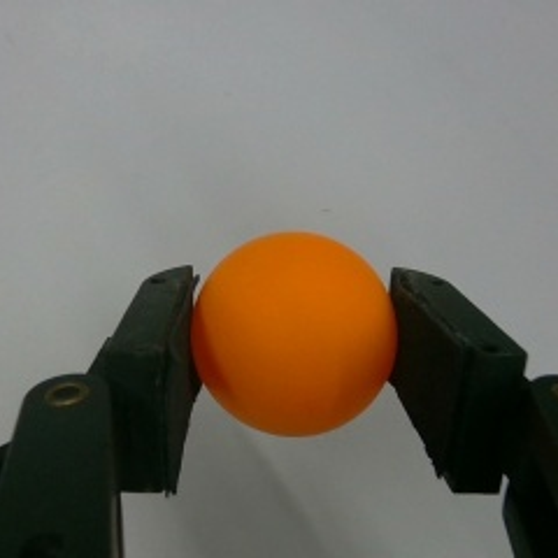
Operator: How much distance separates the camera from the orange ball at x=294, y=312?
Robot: The depth is 2.9 inches.
